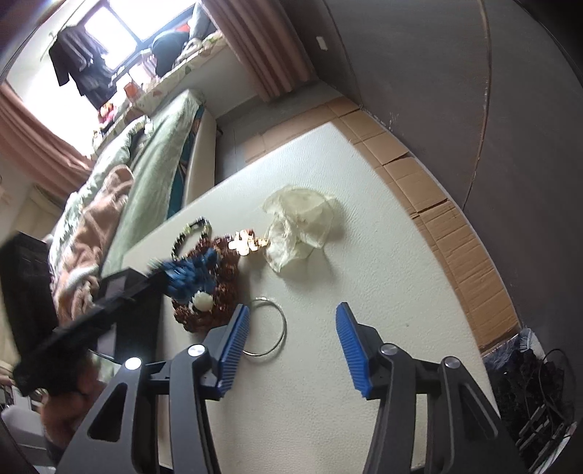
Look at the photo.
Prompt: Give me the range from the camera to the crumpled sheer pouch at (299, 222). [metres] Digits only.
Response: 0.189

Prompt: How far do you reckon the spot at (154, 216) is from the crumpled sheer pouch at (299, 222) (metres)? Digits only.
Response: 0.489

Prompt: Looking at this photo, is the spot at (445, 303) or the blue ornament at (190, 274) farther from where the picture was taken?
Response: blue ornament at (190, 274)

